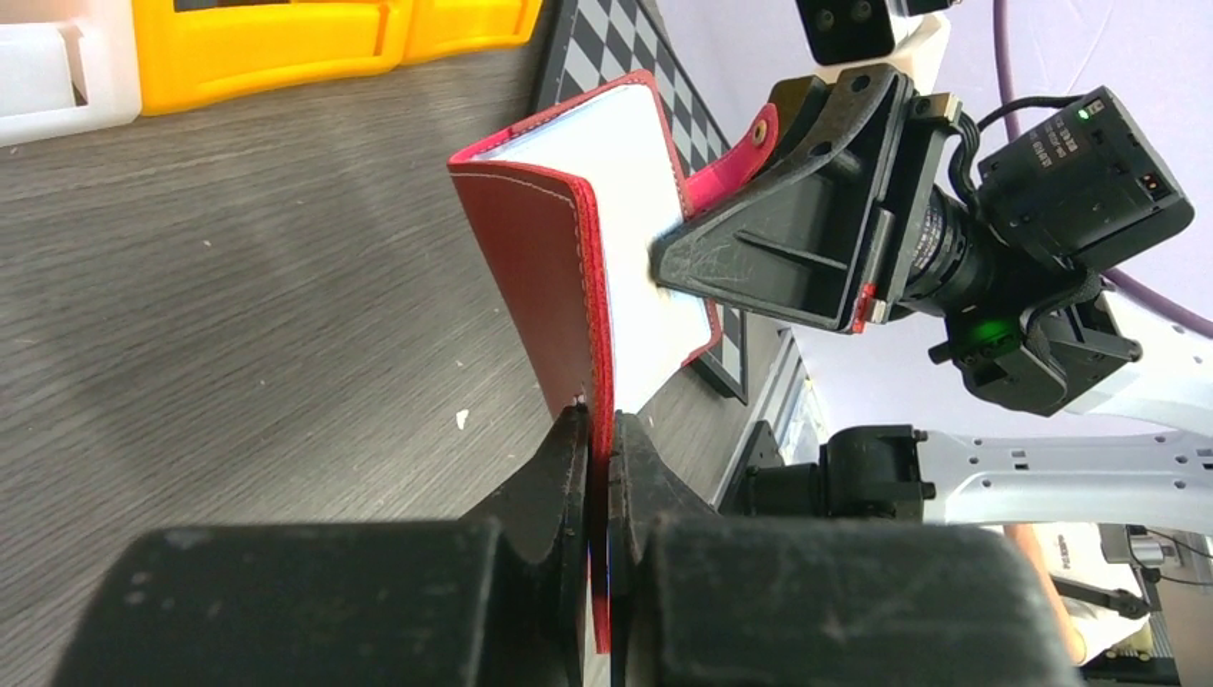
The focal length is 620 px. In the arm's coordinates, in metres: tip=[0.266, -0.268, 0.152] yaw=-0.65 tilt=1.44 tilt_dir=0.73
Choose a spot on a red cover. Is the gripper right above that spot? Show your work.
Red cover: pixel (528, 203)
Going straight down, the gripper lands at: (287, 499)
Offset right in the picture ≈ -0.035 m (measured in the arm's xy plane; from this camera angle, the point appears right of the landing spot)
Offset up in the picture ≈ 0.038 m
Picture right, in the arm's axes = (cos(yaw), sin(yaw)) = (cos(-0.65), sin(-0.65)) = (0.796, -0.605)
Picture up, in the arm's axes = (-sin(yaw), cos(yaw)) = (0.605, 0.796)
Move = offset right × picture right + offset up × picture up = -0.035 × (0.796, -0.605) + 0.038 × (0.605, 0.796) = (-0.005, 0.051) m
New position = tip + move = (0.266, -0.268) + (-0.005, 0.051) = (0.261, -0.217) m
Length of the move = √((-0.005)² + 0.051²) = 0.051 m
Lined up (within 0.02 m)? 0.051 ≥ 0.02, so no
